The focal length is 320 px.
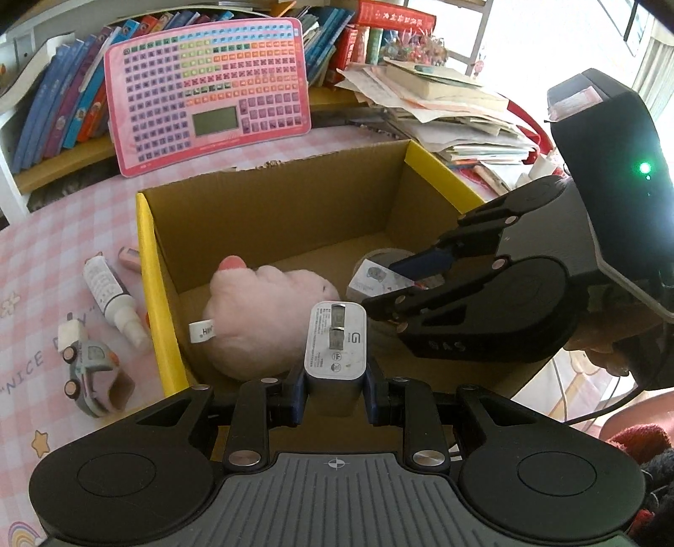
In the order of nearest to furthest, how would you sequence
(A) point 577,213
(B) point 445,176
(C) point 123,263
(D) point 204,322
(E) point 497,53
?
1. (A) point 577,213
2. (D) point 204,322
3. (B) point 445,176
4. (C) point 123,263
5. (E) point 497,53

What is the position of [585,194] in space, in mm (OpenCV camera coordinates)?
(80, -31, 75)

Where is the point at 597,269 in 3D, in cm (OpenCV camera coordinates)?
(9.1, -0.7, 8.3)

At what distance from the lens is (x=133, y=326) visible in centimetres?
21.9

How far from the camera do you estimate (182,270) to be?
24.8 cm

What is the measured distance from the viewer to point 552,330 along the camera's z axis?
95 millimetres

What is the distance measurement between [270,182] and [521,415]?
0.728 ft

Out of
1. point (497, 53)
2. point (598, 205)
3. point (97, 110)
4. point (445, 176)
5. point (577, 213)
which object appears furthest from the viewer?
point (497, 53)

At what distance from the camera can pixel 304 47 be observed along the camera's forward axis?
1.461 feet

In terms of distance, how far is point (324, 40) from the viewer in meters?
0.453

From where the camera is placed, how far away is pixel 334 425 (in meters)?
0.221

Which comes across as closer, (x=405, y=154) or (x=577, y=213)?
(x=577, y=213)

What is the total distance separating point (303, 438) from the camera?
213mm

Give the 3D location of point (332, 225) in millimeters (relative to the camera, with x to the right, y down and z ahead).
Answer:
(-5, -64, 302)

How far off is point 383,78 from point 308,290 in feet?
1.576

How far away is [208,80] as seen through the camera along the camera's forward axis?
1.184ft

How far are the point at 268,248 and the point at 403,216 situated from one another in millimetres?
139

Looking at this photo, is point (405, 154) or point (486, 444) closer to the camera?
point (486, 444)

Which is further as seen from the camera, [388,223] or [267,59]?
[267,59]

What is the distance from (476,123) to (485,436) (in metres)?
0.531

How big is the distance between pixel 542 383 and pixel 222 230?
0.337 metres

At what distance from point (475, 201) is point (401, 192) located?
0.091 m

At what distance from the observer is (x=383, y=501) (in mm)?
48
